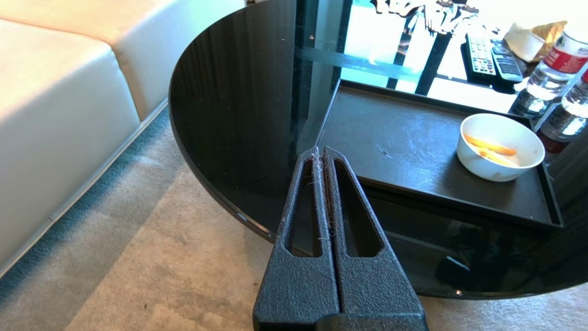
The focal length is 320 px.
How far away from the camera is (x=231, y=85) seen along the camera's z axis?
0.630 metres

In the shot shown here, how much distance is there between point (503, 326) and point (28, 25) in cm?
142.1

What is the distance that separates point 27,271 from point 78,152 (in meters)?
0.348

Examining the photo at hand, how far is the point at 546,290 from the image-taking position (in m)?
0.382

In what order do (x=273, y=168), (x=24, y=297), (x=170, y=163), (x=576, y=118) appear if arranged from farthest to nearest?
(x=170, y=163) > (x=24, y=297) > (x=576, y=118) > (x=273, y=168)

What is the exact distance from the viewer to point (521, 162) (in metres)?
0.500

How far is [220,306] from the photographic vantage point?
77.3 centimetres

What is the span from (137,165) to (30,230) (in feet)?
1.292

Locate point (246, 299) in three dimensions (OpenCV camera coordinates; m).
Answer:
(-0.118, 0.330, 0.787)

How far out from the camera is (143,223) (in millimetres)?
928

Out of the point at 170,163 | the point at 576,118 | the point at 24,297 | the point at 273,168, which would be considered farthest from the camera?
the point at 170,163

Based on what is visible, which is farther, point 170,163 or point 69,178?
point 170,163

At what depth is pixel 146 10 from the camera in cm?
92.1

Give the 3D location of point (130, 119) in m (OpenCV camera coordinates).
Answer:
(-0.481, -0.135, 0.951)

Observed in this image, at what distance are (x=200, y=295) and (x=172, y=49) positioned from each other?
758mm

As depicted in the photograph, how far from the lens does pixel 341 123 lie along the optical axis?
56.8 cm

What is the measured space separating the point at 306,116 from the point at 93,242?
0.715 metres

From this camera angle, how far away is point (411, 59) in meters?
0.757

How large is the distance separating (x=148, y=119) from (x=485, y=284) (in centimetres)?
100.5

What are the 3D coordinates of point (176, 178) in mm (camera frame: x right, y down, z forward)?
(-380, 42, 1043)

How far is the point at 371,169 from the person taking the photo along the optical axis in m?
0.496

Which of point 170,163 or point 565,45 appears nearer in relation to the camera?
point 565,45

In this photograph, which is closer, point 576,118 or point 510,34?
point 576,118
